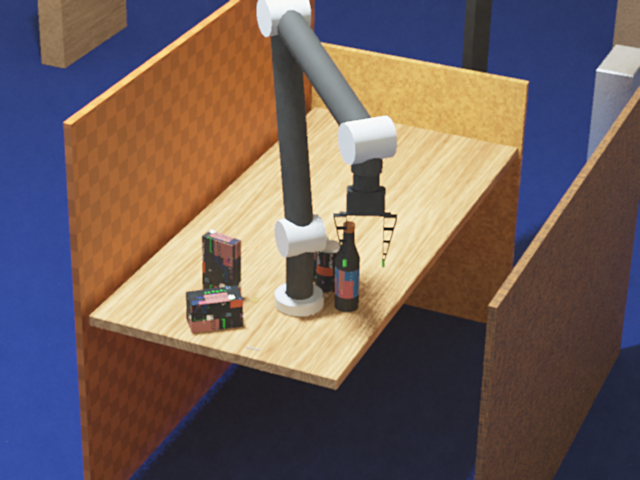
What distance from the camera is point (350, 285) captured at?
163.15 inches

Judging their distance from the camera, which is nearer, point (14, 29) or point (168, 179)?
point (168, 179)

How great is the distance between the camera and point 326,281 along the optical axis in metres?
4.239

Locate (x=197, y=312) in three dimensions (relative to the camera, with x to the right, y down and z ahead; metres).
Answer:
(-0.292, 0.173, 4.058)

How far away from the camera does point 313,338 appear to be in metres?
4.073

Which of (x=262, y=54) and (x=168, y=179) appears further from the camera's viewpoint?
(x=262, y=54)

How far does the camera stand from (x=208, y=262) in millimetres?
4199

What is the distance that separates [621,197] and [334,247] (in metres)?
0.935

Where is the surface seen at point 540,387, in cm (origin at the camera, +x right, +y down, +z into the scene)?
(54.8, 36.6, 423.1)

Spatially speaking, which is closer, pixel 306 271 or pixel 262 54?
pixel 306 271

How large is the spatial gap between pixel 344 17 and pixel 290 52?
12.075 ft

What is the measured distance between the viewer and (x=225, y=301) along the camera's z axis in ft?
13.333

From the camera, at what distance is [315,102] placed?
5230 mm

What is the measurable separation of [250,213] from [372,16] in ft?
10.318

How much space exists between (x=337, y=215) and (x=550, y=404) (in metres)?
0.992

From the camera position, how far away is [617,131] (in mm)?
4442

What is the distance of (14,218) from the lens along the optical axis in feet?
19.271
